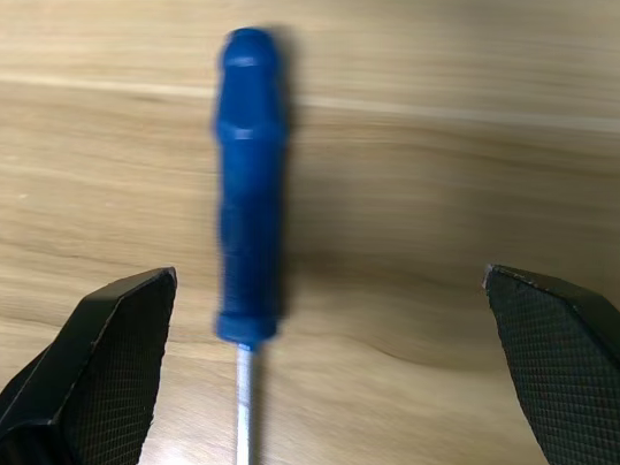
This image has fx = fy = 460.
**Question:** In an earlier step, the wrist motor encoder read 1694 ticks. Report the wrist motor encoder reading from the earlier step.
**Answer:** The wrist motor encoder read 1694 ticks.

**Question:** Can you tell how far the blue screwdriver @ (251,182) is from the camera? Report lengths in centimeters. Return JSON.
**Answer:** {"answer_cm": 13.6}

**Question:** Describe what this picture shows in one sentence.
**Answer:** A screwdriver with a blue handle and a metal shaft lies on a wooden surface, with two dark gripper fingers at the lower edges of the view.

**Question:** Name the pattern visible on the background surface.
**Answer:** Light brown wood grain

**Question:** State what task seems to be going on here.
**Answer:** The gripper appears to be positioned over a blue-handled screwdriver, possibly to pick it up.

